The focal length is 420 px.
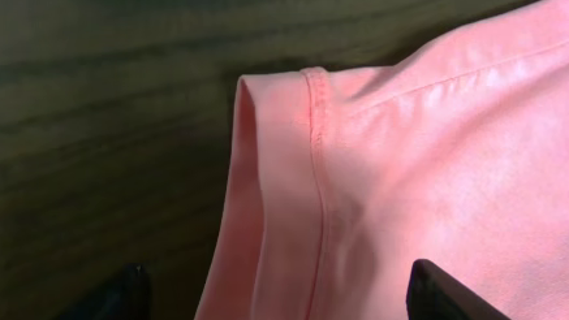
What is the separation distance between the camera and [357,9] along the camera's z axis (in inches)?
5.96

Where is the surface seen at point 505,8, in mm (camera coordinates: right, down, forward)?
(87, -60, 164)

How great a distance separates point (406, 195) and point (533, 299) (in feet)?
0.16

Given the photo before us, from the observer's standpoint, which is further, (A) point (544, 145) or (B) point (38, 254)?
(A) point (544, 145)

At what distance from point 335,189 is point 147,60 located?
71 millimetres

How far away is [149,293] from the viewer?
0.330 feet

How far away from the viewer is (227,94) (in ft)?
0.43

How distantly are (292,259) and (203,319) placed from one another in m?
0.03

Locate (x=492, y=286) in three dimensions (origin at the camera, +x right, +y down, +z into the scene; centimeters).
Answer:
(6.1, 3.7, 12.9)

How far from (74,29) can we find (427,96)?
0.380ft

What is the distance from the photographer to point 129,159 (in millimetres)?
121

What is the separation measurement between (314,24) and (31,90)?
9.3cm

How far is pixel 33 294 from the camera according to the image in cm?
10.7

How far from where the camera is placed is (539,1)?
166mm

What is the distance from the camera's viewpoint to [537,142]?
144 millimetres

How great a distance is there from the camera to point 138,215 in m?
0.12

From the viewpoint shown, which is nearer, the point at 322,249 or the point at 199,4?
the point at 322,249

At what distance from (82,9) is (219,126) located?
0.06m

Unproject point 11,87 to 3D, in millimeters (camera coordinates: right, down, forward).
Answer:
(-81, -21, 121)

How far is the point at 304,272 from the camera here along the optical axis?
4.64 inches

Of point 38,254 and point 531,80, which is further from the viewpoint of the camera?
point 531,80
